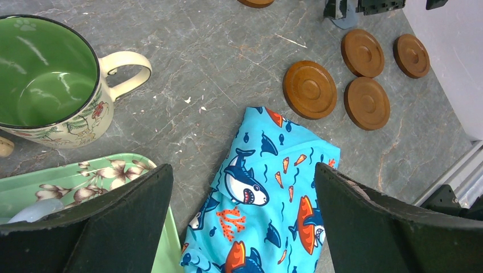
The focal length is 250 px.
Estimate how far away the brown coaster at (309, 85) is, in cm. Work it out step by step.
Actual span ≈ 10.7 cm
Opposite edges: (296, 62), (323, 116)
Apparent span = √((323 − 296)² + (116 − 62)²) = 60 px
Distance = focal length × actual span / apparent span = 250 × 10.7 / 60 = 44.6 cm
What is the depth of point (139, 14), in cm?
35.9
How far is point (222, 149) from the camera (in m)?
0.365
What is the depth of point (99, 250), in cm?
7.4
